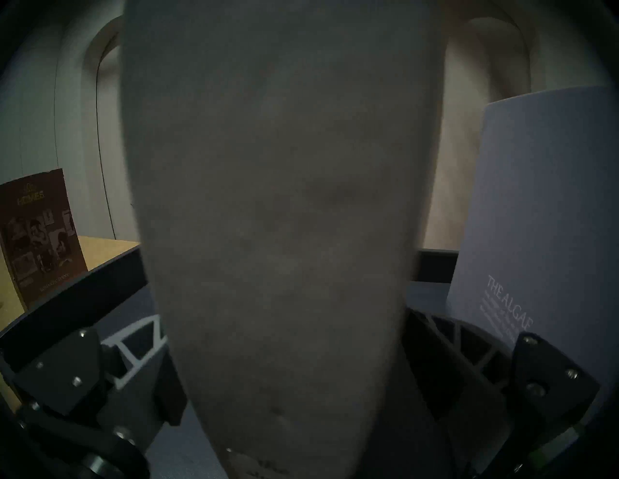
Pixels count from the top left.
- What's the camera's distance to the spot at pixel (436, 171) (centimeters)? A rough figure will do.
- 145 centimeters
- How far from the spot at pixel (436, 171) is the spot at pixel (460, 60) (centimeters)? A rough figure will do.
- 72 centimeters
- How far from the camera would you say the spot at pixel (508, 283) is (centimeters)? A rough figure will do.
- 12 centimeters
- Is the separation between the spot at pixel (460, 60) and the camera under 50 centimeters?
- No
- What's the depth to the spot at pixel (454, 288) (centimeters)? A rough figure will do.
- 20 centimeters
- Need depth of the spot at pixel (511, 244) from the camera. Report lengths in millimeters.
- 122 millimeters
